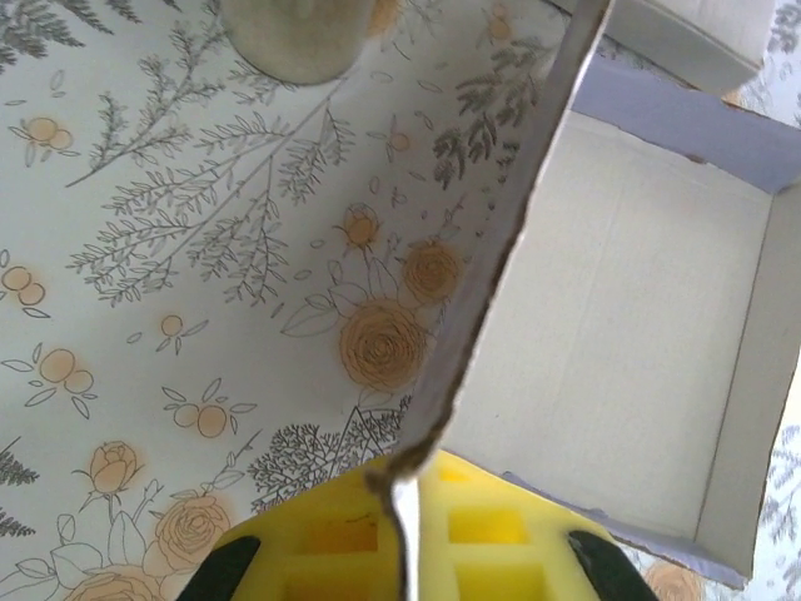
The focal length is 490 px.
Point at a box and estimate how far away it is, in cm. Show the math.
Location: (710, 43)
Opposite edges: (630, 47), (765, 47)
Apparent size = 765 - 630 = 135 px
Actual size: about 7.0 cm
Depth = focal length * actual size / apparent size = 490 * 7.0 / 135 = 25.4 cm
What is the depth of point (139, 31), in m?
0.210
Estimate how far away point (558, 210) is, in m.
0.246
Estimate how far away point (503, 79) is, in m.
0.256
